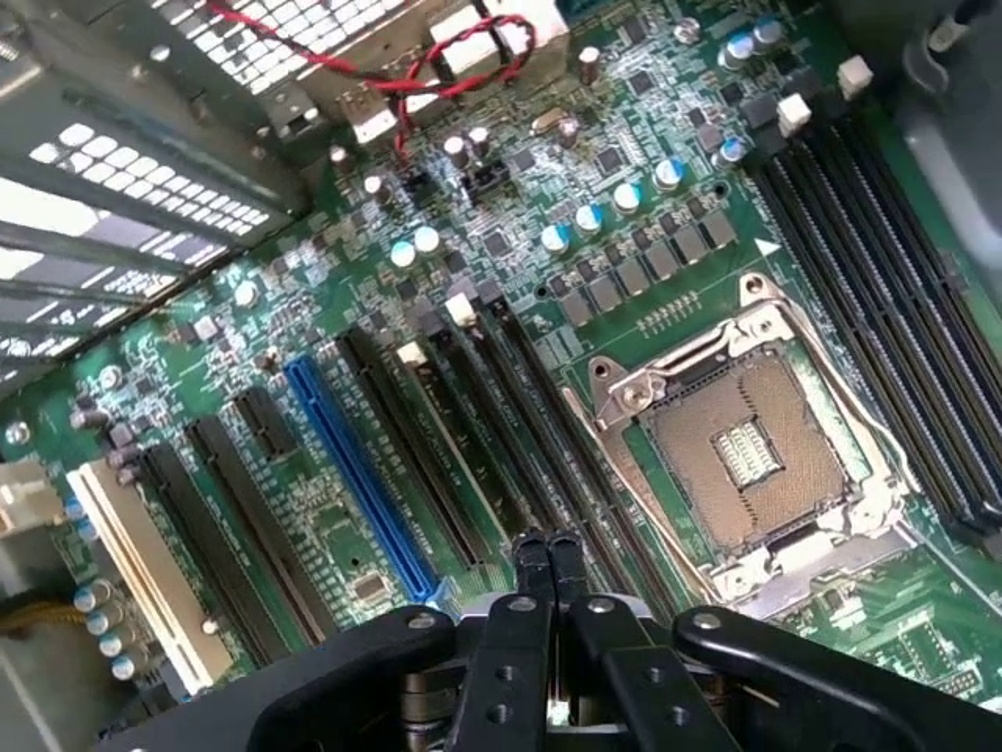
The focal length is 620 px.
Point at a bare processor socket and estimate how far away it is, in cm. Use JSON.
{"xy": [752, 448], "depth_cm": 20.3}
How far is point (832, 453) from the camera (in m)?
0.20
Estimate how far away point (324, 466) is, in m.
0.21
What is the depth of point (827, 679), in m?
0.09
